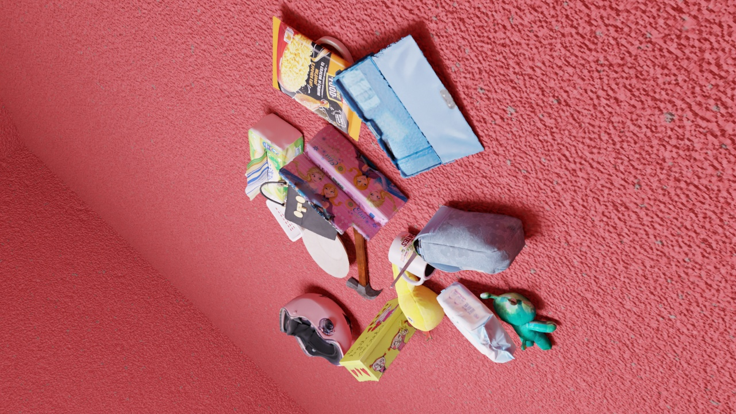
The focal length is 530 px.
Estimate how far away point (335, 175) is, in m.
1.036
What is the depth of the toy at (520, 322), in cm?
105.2
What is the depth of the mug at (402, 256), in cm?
113.3
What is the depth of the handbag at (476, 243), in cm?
95.6
